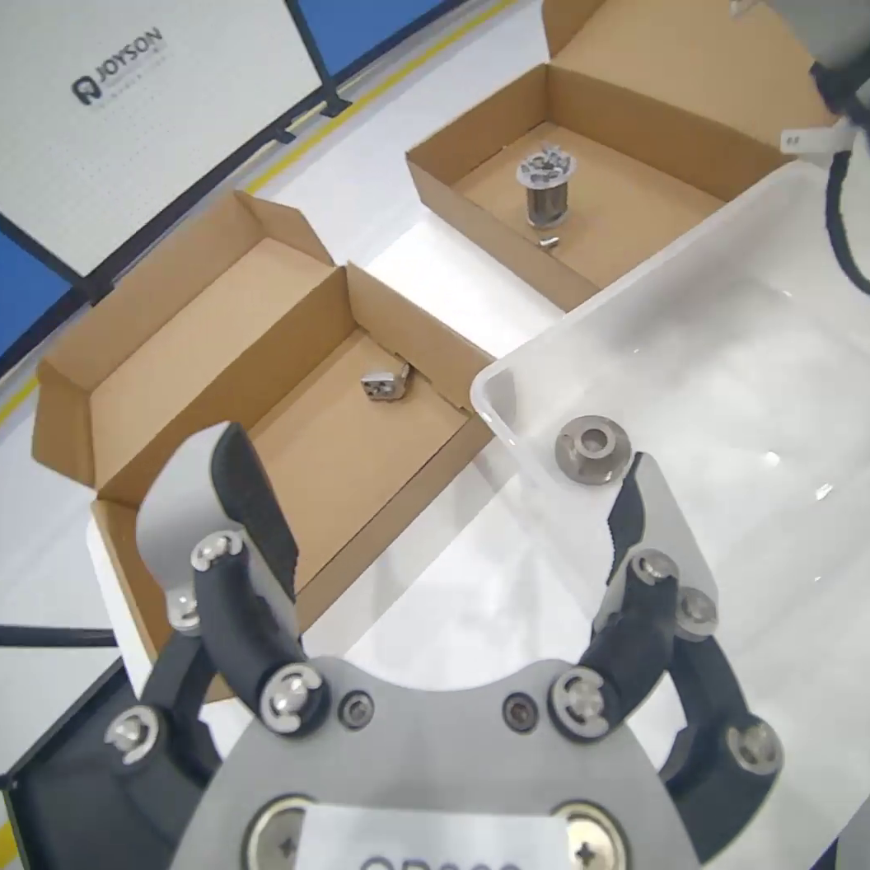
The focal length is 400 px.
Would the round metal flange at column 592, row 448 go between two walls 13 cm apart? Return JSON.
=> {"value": true}
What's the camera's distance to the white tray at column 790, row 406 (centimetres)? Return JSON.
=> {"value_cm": 27.6}
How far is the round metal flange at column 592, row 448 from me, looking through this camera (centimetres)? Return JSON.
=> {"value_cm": 29.4}
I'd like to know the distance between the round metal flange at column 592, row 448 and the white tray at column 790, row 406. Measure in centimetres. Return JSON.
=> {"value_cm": 14.8}
